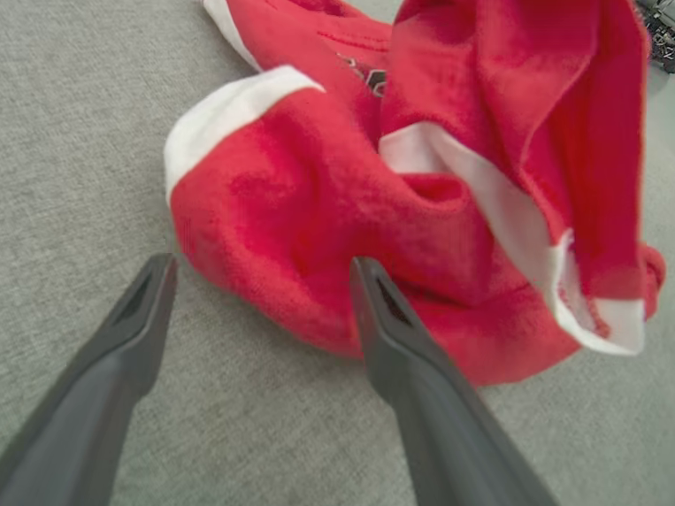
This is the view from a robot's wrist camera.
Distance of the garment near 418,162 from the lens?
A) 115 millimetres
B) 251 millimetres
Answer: A) 115 millimetres
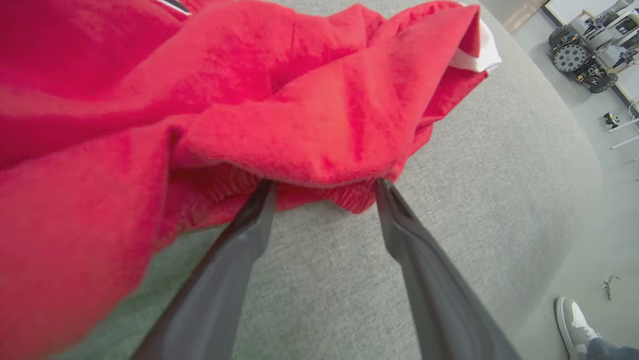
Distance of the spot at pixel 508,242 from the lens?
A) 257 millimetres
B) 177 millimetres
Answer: B) 177 millimetres
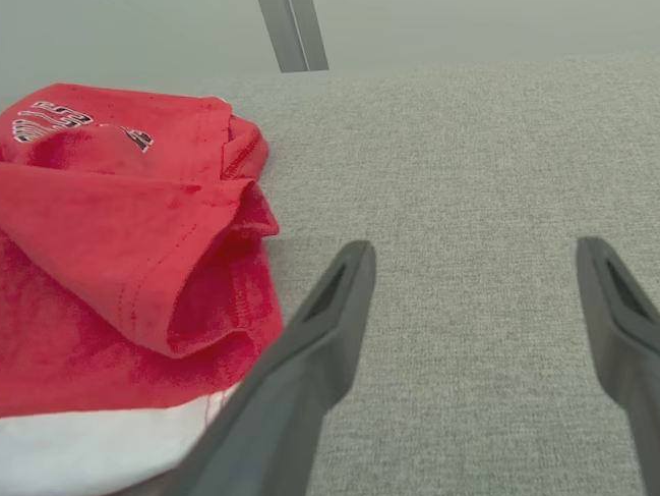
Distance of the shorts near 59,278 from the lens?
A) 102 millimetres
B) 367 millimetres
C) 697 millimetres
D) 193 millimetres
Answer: D) 193 millimetres
